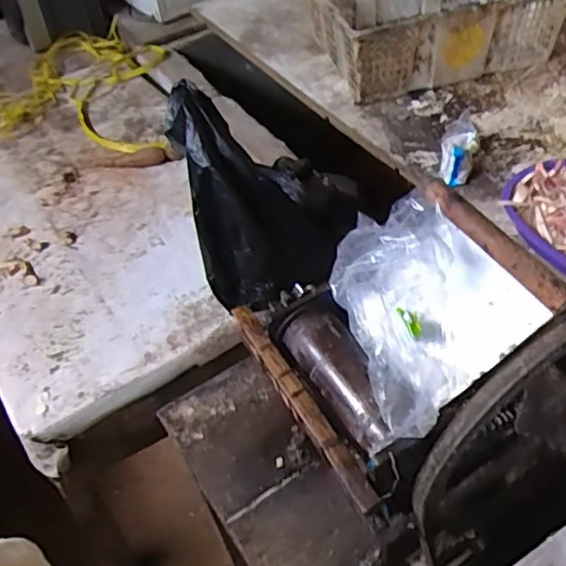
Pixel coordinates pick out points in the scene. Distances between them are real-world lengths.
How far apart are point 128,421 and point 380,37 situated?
780 millimetres

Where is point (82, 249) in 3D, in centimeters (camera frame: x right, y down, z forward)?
(-33.7, -5.6, 104.7)

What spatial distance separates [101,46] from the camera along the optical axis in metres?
1.521

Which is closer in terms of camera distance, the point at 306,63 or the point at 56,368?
the point at 56,368

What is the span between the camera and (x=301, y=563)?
66.2 centimetres

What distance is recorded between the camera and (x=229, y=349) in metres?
0.921

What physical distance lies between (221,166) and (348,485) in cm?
47.9

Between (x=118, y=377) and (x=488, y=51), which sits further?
(x=488, y=51)

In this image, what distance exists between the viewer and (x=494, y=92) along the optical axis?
120.7 cm

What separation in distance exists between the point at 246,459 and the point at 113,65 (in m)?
1.102

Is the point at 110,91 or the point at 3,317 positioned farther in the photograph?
the point at 110,91

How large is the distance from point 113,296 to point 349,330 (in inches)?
20.71

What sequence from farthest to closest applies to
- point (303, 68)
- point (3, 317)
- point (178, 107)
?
point (303, 68) > point (3, 317) > point (178, 107)

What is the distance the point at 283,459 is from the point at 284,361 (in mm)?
226

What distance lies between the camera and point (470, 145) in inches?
40.88

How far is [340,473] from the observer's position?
0.482 m

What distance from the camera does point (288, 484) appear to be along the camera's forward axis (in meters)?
0.727

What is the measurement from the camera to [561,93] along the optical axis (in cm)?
118.3

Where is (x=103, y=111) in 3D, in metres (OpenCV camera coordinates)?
(-0.389, -0.370, 1.336)

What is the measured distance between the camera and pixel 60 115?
1361 mm

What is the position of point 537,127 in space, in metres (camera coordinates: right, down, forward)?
(0.468, -0.286, 1.123)

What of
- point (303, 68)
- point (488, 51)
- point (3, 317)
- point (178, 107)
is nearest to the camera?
point (178, 107)

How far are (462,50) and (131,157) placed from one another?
67.6cm
